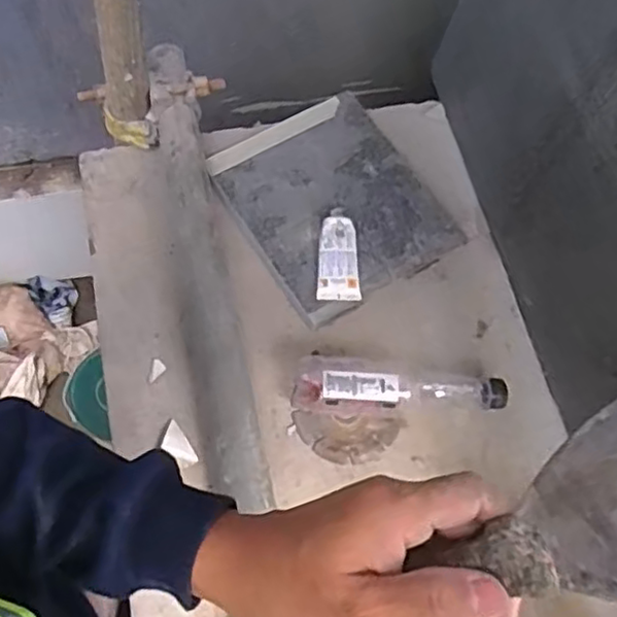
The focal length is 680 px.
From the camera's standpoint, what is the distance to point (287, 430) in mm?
706

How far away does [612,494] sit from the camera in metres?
0.289

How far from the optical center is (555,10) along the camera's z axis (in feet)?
2.066

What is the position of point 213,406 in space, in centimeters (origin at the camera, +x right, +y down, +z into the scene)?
(-9.6, 9.2, 65.4)

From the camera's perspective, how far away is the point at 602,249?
65.0cm

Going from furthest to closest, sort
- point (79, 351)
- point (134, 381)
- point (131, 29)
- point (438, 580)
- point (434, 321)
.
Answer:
point (79, 351) > point (434, 321) > point (134, 381) > point (131, 29) > point (438, 580)

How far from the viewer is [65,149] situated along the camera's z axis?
1.196 meters

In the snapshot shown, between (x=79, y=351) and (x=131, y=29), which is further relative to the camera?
(x=79, y=351)

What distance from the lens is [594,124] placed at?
61.3cm

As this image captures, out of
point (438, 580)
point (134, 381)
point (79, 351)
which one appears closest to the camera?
point (438, 580)

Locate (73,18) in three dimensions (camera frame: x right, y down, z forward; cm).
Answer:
(-34.7, -43.0, 92.5)

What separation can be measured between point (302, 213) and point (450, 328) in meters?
0.203

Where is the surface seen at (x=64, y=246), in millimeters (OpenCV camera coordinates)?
(-528, -134, 1375)

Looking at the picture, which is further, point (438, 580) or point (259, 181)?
point (259, 181)

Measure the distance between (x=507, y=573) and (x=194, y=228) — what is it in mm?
501

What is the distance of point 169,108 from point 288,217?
7.70 inches

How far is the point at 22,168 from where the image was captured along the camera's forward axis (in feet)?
3.947

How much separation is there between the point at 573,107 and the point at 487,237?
20.1 centimetres

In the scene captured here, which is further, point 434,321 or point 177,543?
point 434,321

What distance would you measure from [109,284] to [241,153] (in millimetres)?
225

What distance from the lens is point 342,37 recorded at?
1.098 meters

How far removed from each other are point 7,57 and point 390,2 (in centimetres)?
59.7

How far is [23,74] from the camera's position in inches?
38.74
